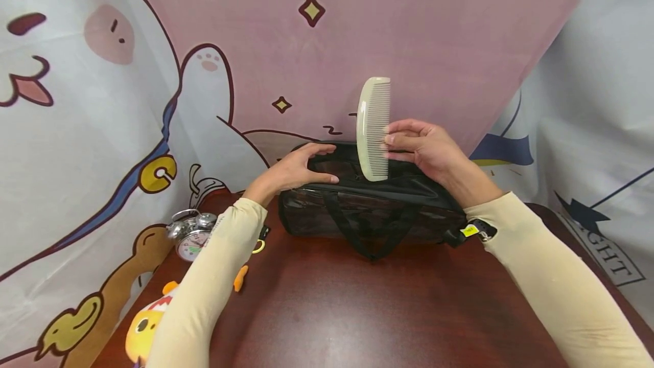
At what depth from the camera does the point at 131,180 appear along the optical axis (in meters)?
0.47

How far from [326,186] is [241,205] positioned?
14.8 cm

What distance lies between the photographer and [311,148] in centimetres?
46.0

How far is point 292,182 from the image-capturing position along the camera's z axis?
40.5 cm

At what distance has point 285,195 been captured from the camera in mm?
471

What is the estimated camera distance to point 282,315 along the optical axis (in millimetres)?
487

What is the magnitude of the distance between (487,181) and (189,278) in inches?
17.61

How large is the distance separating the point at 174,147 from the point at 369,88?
0.46m

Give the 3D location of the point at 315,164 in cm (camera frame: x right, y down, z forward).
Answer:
(-1.1, -5.7, 58.7)

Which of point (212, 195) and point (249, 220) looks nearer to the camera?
point (249, 220)

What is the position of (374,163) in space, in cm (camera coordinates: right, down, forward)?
(9.8, -4.5, 43.4)

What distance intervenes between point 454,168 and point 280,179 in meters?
0.27

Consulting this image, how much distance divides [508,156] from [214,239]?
24.77 inches

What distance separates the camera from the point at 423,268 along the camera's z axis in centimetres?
54.6

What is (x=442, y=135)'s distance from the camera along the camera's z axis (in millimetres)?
373

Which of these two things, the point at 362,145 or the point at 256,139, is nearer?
the point at 362,145

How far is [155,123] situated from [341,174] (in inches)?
16.10

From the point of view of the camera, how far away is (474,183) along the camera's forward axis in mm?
343

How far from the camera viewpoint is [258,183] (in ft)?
1.31

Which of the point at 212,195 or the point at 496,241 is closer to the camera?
the point at 496,241

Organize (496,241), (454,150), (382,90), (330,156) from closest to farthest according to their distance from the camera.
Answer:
1. (496,241)
2. (454,150)
3. (382,90)
4. (330,156)

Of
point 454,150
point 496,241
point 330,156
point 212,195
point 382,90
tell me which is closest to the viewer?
point 496,241

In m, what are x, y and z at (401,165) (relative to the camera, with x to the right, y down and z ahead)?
(0.158, -0.043, 0.468)
